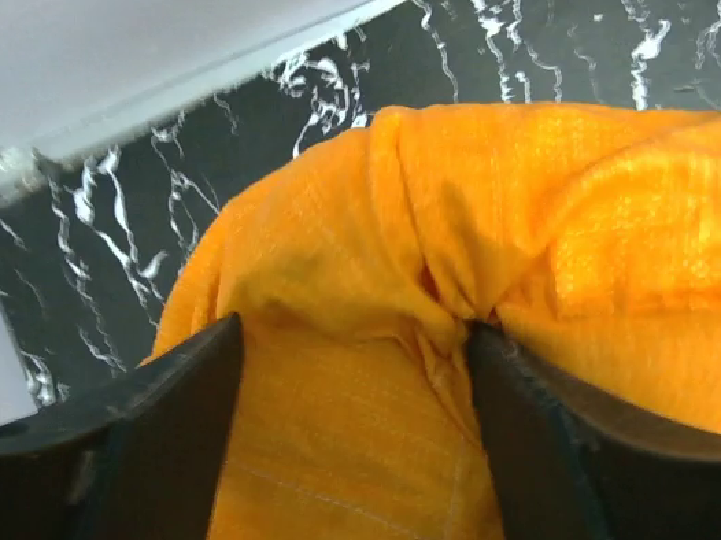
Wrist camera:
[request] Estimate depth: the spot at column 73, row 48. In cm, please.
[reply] Around 28.2 cm.
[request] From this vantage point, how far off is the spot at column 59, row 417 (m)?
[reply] Looks like 0.078 m.
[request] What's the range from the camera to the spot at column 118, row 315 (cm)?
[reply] About 35.2 cm from the camera.
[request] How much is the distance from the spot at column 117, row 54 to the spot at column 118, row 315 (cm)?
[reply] ~16.3 cm
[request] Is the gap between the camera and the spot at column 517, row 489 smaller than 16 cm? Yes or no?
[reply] yes
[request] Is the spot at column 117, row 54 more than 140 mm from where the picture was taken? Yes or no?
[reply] yes
